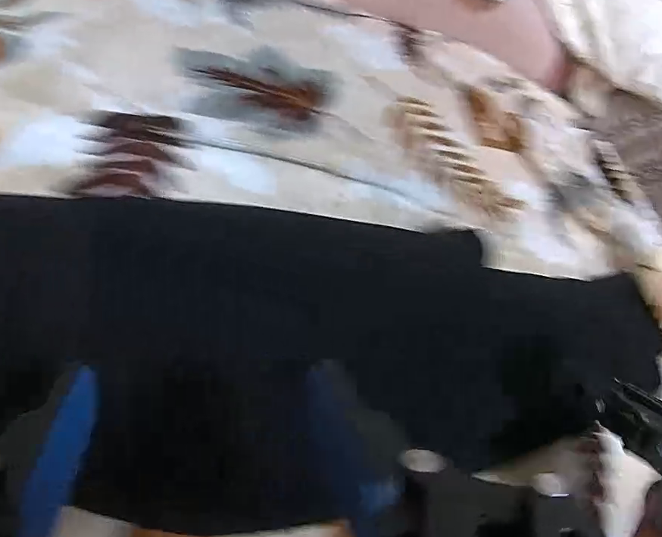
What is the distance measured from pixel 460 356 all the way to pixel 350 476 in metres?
0.17

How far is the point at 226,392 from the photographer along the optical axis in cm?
17.5

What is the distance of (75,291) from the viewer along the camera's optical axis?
0.16m

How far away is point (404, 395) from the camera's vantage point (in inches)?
8.53

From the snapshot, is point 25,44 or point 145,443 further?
point 25,44

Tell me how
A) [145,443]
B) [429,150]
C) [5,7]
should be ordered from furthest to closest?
[429,150] → [5,7] → [145,443]

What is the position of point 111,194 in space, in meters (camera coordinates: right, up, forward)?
(-0.109, 0.038, 0.213)

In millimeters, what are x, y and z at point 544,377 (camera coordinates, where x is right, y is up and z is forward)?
(131, -63, 253)

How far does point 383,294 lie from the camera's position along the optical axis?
0.23 m

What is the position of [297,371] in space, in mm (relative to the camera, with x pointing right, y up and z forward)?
(-13, -43, 193)

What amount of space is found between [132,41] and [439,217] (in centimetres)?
26.5

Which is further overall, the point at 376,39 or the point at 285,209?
the point at 376,39

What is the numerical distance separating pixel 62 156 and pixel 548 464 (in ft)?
1.16

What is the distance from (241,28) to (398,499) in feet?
1.28

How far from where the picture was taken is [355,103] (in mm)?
386

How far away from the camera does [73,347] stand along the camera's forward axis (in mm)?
153

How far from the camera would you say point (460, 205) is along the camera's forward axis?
0.38m

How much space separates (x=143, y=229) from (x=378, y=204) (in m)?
0.17

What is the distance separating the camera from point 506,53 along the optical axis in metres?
0.68

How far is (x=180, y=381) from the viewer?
16.8 cm

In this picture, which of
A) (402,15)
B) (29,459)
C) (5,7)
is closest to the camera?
(29,459)

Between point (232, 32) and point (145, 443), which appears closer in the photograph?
point (145, 443)

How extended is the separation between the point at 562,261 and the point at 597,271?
3.01 inches
